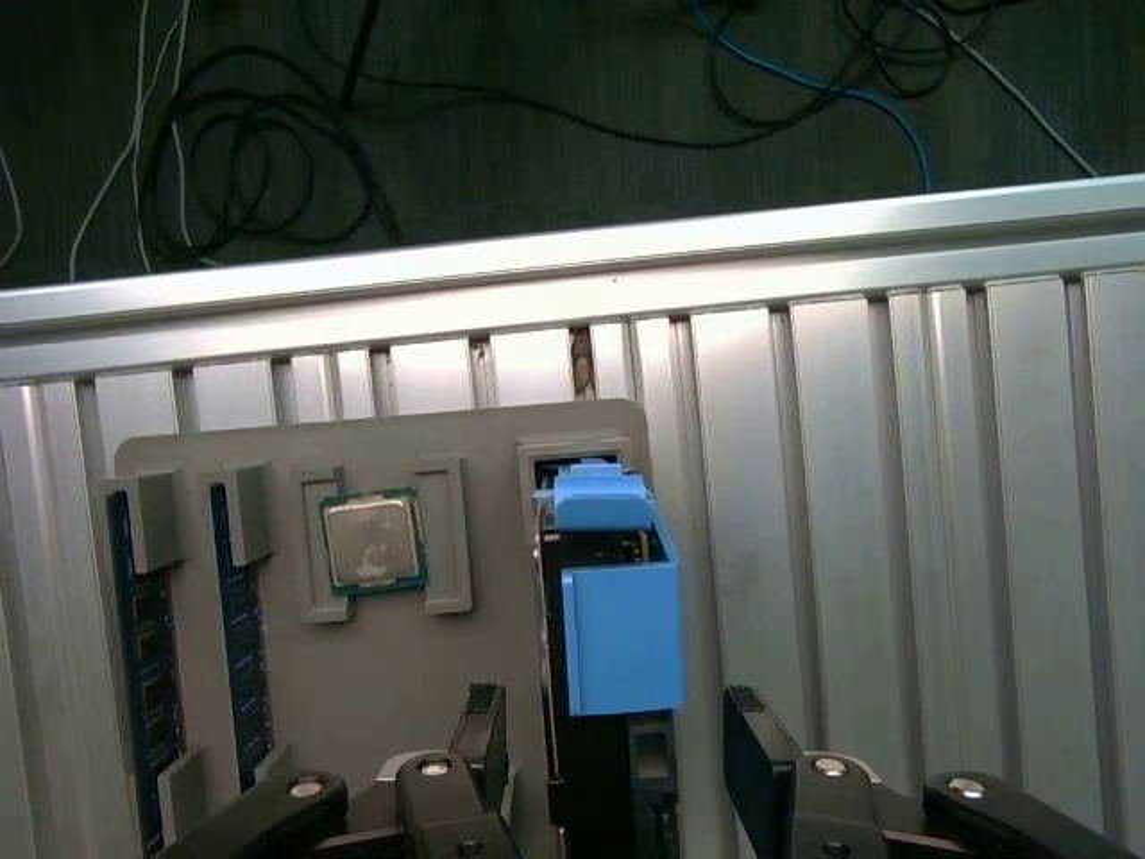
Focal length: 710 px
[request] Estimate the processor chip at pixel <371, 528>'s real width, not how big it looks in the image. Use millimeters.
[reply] 34 millimeters
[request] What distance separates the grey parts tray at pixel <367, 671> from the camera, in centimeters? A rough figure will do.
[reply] Roughly 28 centimeters.
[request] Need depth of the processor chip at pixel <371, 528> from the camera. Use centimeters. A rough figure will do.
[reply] The camera is 26 centimeters from the processor chip at pixel <371, 528>.
